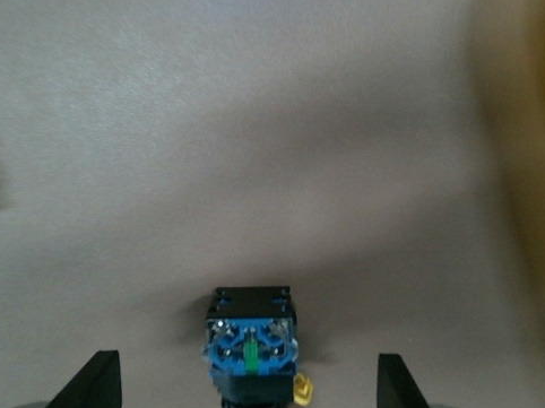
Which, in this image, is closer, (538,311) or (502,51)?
(502,51)

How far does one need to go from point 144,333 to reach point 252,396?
0.060 m

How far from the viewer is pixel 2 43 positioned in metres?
0.170

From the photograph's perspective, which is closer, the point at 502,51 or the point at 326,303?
the point at 502,51

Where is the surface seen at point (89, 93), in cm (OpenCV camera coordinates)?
(-7.2, -4.3, 17.3)

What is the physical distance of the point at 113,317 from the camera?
194 millimetres

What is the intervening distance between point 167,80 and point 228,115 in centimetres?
2.7

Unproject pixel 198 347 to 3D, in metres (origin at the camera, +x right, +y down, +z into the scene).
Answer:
(-0.033, 0.064, 0.196)

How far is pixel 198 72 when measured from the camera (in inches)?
6.68

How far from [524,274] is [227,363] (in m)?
0.129

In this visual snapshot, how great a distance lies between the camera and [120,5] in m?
0.165

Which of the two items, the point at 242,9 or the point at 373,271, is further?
the point at 373,271

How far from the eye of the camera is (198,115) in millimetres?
173

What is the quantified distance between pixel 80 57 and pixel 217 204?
77 millimetres

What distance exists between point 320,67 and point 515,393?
17.0cm

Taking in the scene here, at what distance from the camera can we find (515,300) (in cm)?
18.6

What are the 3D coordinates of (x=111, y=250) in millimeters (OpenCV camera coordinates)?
(-68, 20, 187)

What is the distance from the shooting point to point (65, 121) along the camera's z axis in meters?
0.175

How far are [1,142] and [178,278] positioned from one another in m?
0.090

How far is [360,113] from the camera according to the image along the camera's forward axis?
0.171 m

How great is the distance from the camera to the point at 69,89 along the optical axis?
0.173 metres
